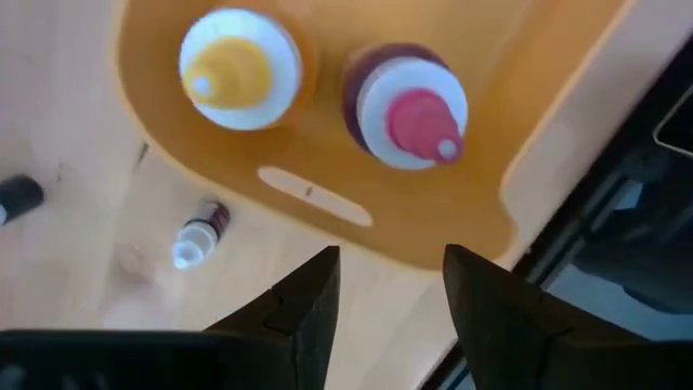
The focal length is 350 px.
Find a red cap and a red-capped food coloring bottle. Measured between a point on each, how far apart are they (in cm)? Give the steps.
Red cap: pixel (422, 124), depth ≈ 9.3 cm
Red-capped food coloring bottle: pixel (403, 91), depth ≈ 9.7 cm
Gap across the image ≈ 1.1 cm
Depth gap = 9.7 - 9.3 = 0.4 cm
Distance = √(gap across the image² + depth gap²) = √(1.1² + 0.4²) = 1.2 cm
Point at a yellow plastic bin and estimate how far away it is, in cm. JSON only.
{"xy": [515, 44], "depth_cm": 17.8}
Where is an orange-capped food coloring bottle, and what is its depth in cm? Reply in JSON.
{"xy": [249, 53], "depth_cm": 10.1}
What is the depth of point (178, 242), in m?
0.164
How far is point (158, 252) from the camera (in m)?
0.208
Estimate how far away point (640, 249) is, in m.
0.203
